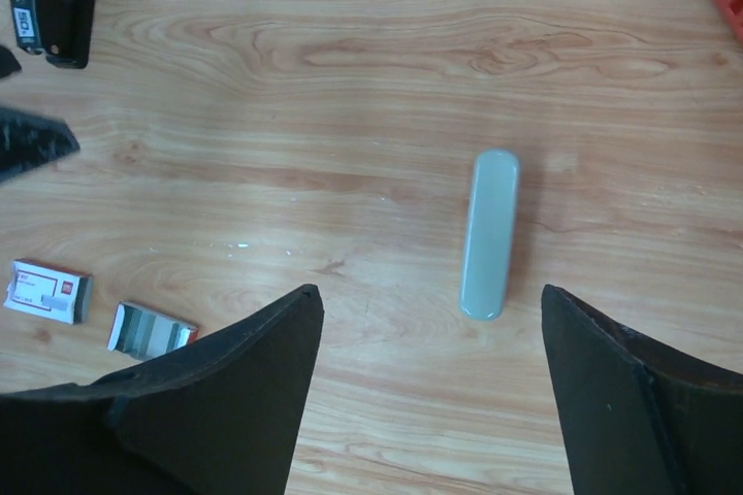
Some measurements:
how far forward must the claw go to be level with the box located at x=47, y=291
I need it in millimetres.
Close to 114 millimetres.
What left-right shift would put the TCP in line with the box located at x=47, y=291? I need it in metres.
0.303 metres left, approximately.
